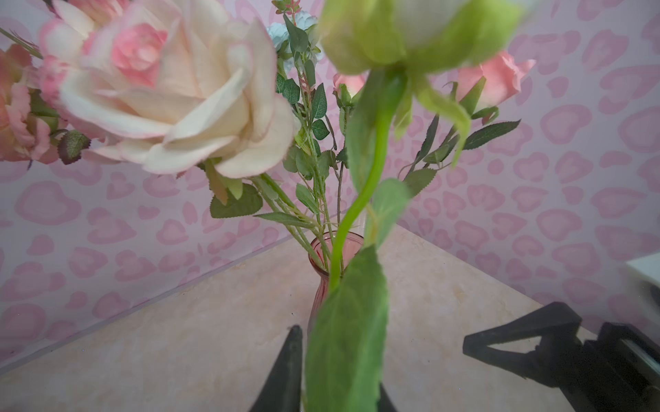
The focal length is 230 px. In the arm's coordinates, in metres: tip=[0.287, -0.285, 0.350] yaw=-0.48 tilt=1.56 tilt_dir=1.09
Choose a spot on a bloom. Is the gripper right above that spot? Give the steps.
Bloom: pixel (168, 75)
Where the gripper would land: (322, 335)
Error right in the picture: about -0.055 m
Error up in the picture: about 0.028 m
Picture right, in the arm's axes = (cos(yaw), sin(yaw)) = (cos(-0.48), sin(-0.48)) = (0.887, -0.462)
Picture up, in the arm's axes = (-sin(yaw), cos(yaw)) = (0.462, 0.887)
Move = error right * picture right + error up * picture up = -0.055 * (0.887, -0.462) + 0.028 * (0.462, 0.887) = (-0.036, 0.050) m
Target = tip + move = (0.287, -0.285) + (-0.036, 0.050) = (0.251, -0.235) m
Length of the move = sqrt((-0.036)^2 + 0.050^2) = 0.062 m
Lined up (within 0.02 m)? 0.062 >= 0.02, so no
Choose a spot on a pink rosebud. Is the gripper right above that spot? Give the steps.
Pink rosebud: pixel (503, 73)
Where the gripper would land: (322, 335)
Error right in the picture: about 0.156 m
Error up in the picture: about 0.168 m
Picture right, in the arm's axes = (cos(yaw), sin(yaw)) = (cos(-0.48), sin(-0.48)) = (0.887, -0.462)
Picture up, in the arm's axes = (-sin(yaw), cos(yaw)) = (0.462, 0.887)
Move = error right * picture right + error up * picture up = 0.156 * (0.887, -0.462) + 0.168 * (0.462, 0.887) = (0.216, 0.077) m
Target = tip + move = (0.287, -0.285) + (0.216, 0.077) = (0.503, -0.208) m
Length of the move = sqrt(0.216^2 + 0.077^2) = 0.229 m
Lined up (within 0.02 m)? 0.229 >= 0.02, so no
